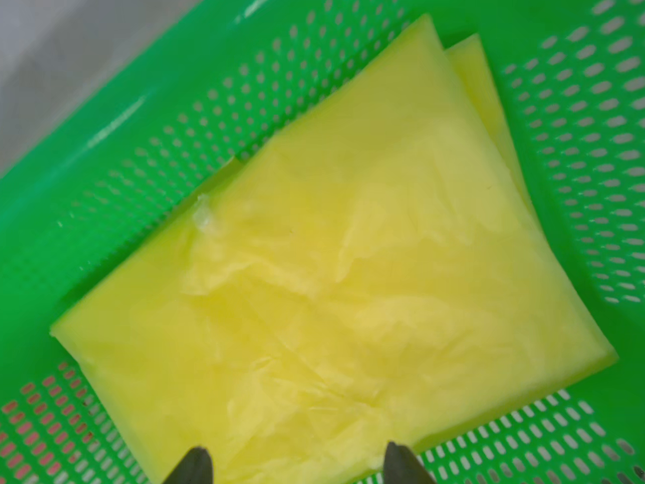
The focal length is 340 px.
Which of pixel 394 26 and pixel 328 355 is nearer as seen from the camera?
pixel 394 26

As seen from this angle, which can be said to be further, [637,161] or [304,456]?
[304,456]

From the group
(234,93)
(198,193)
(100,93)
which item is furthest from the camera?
(198,193)

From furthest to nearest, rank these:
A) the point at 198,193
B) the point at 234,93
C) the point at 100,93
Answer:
the point at 198,193, the point at 234,93, the point at 100,93

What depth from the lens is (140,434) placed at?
199mm

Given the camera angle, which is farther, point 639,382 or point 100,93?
point 639,382

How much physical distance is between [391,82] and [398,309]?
104mm

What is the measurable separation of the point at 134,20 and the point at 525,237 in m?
0.25

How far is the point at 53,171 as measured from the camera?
0.12m

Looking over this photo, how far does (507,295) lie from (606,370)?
70 millimetres

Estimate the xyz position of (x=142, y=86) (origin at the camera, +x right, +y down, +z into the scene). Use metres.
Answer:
(-0.062, -0.049, 0.112)

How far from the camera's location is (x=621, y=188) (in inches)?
6.17

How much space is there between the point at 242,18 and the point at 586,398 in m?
0.24

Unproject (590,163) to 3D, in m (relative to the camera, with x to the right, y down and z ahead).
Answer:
(0.121, -0.033, 0.162)

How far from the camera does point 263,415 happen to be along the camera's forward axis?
196mm

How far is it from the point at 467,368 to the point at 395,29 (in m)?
0.16

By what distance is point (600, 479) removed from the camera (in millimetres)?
174

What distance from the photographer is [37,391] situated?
183mm

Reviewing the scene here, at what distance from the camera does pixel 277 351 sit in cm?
18.8

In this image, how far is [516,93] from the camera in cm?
17.1

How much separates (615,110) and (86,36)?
0.905ft

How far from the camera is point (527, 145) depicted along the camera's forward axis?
183 millimetres

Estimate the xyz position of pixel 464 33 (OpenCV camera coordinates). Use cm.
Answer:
(6.6, -9.0, 16.6)
